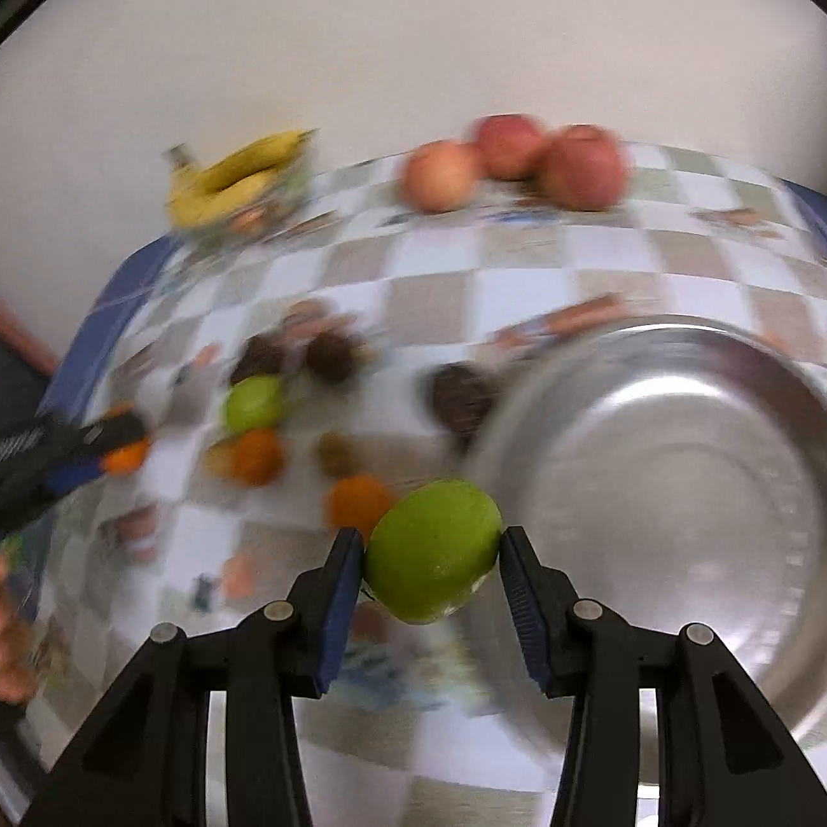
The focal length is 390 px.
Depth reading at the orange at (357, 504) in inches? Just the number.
7.1
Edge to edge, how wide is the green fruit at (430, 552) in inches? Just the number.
1.9
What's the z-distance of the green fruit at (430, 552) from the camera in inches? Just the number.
4.5
